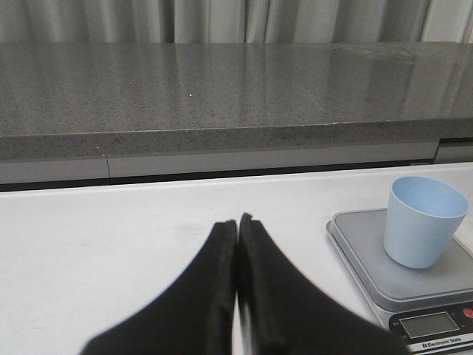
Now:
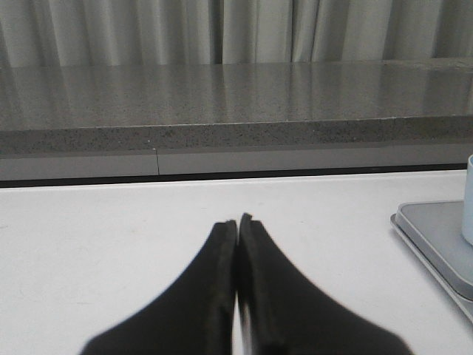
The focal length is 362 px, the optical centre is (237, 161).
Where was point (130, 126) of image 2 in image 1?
[77, 133]
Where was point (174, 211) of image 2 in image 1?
[126, 219]
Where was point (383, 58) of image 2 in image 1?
[333, 41]
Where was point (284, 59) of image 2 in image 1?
[237, 39]
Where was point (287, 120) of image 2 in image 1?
[236, 126]
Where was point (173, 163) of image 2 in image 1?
[124, 167]
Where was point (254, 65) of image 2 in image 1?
[207, 46]
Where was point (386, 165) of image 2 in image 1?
[327, 164]
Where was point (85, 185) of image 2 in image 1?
[33, 190]
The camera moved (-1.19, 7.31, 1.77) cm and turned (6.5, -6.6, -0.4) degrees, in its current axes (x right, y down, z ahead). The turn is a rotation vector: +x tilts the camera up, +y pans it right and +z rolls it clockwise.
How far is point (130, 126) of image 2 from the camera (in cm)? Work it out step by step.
Match in image 1: (77, 133)
Lens distortion: small
With the camera's turn undone = (77, 133) rotated by (-6.5, 6.6, 0.4) degrees = (125, 174)
Parallax in y = 174 - 126 = 48 px
Pixels from centre = 174 - 161 = 13 px
Depth = (focal length * move down - pixels from centre * move ahead) / parallax = (362 * 7.31 - 13 * 1.77) / 48 = (2646.22 - 23.01) / 48 = 2623.21 / 48 = 54.7 cm
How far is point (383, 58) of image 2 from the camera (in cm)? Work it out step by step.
Match in image 1: (333, 41)
Lens distortion: small
With the camera's turn undone = (333, 41) rotated by (-6.5, 6.6, 0.4) degrees = (376, 82)
Parallax in y = 82 - 58 = 24 px
Pixels from centre = 82 - 161 = -79 px
Depth = (focal length * move down - pixels from centre * move ahead) / parallax = (362 * 7.31 - (-79) * 1.77) / 24 = (2646.22 - (-139.83)) / 24 = 2786.05 / 24 = 116.1 cm
